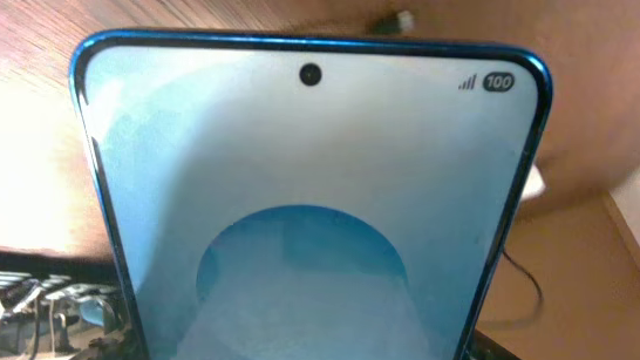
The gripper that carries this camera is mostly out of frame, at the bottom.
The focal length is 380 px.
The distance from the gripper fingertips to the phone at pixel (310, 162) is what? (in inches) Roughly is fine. 2 inches
